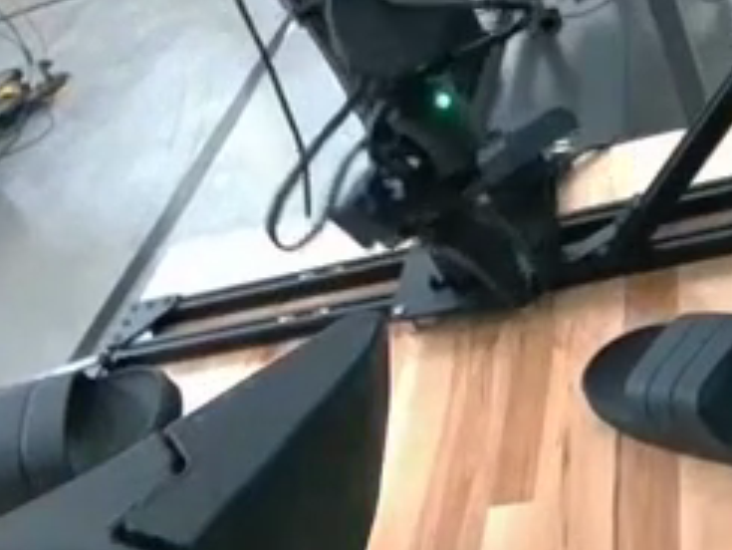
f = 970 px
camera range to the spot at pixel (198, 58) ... 4198 mm.
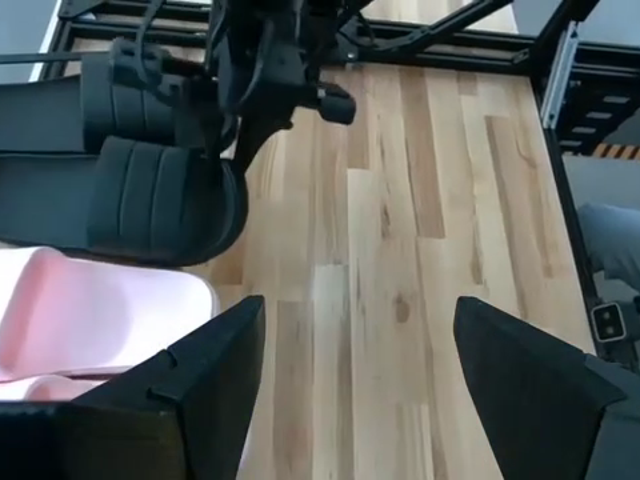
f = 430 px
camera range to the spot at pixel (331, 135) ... 632 mm.
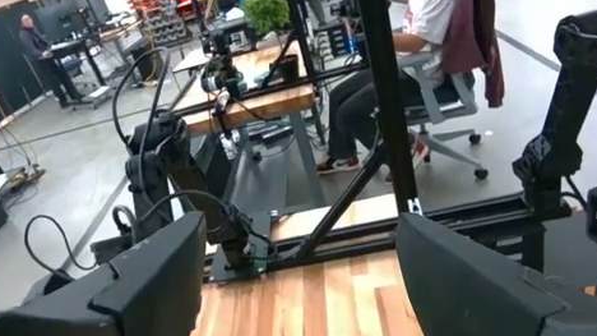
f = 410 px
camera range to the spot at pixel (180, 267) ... 82 mm.
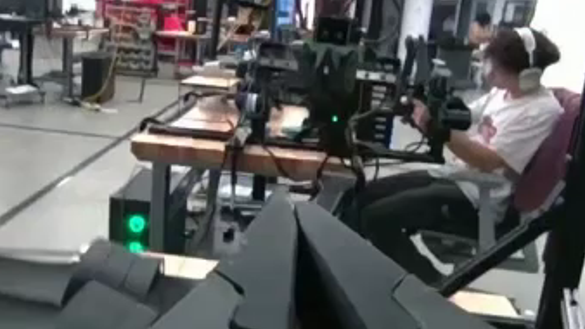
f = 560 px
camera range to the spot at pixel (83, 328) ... 434 mm.
